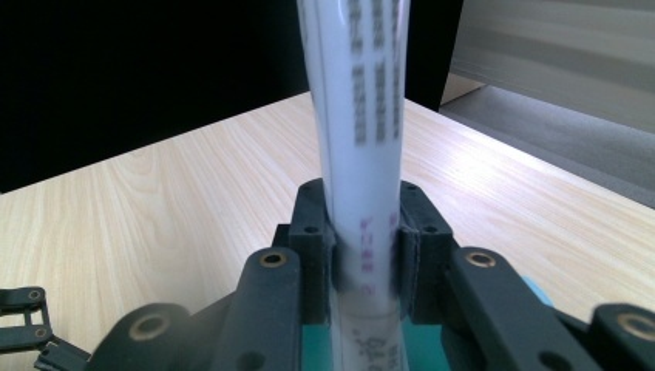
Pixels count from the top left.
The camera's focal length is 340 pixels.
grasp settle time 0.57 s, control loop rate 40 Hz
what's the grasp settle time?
0.57 s

How far away from the viewer does the tube near x=359, y=116 sit? Reply in plain English.
Approximately 7.1cm.

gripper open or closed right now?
It's closed around an object, with the jaws held apart by it.

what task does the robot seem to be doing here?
It seems to be picking up or moving an item held upright in its jaws.

distance from camera to the surface at x=178, y=110? Reply in plain English.
Depth: 78.2cm.

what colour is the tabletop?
Light wood, pale beige

